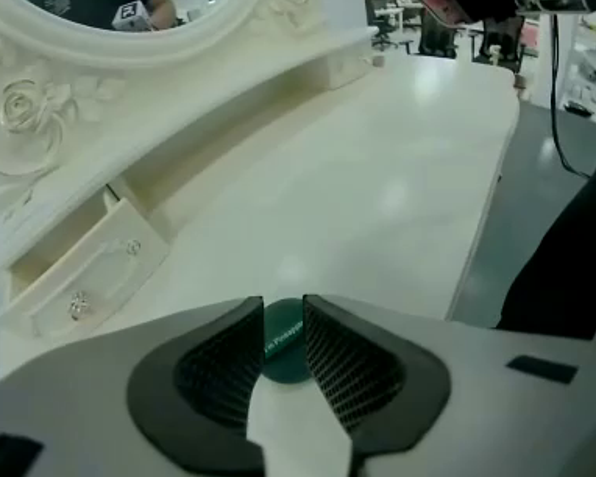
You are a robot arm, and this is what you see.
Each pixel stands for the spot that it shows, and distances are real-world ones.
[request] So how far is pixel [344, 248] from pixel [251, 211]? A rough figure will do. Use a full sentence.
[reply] Pixel [251, 211] lies at a distance from pixel [344, 248] of about 104 millimeters.
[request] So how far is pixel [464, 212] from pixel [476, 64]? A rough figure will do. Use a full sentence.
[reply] Pixel [476, 64] lies at a distance from pixel [464, 212] of about 469 millimeters.
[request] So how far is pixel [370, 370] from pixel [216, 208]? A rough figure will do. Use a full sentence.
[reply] Pixel [216, 208] lies at a distance from pixel [370, 370] of about 226 millimeters.
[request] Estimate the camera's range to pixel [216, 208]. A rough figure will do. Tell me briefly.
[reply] The camera is separated from pixel [216, 208] by 255 millimeters.
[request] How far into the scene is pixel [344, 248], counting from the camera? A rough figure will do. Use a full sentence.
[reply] From the viewpoint of this photo, pixel [344, 248] is 193 millimeters away.
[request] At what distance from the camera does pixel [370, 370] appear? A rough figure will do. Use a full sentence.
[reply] The distance from the camera to pixel [370, 370] comes out to 79 millimeters.
